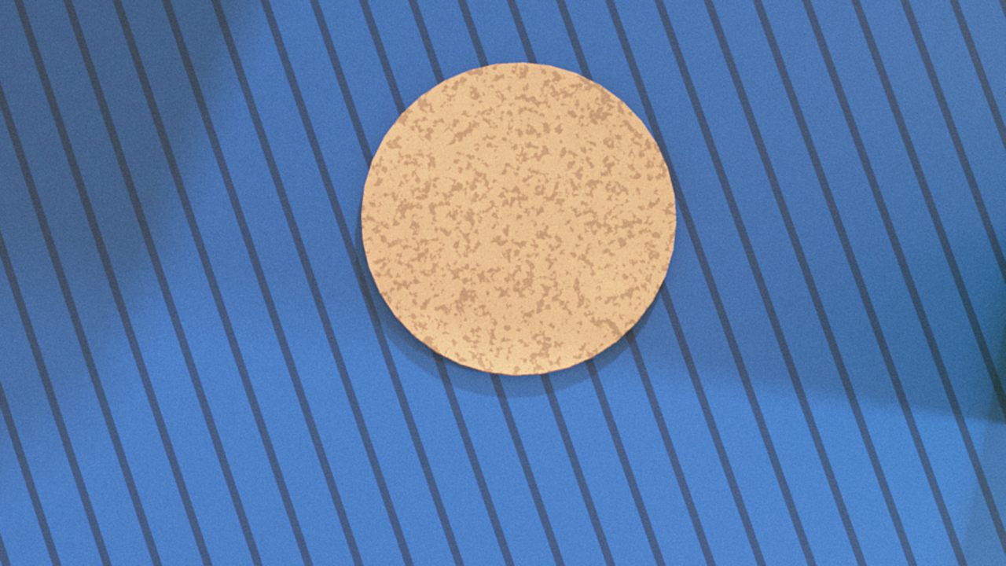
In reality, the coaster is 87 mm wide.
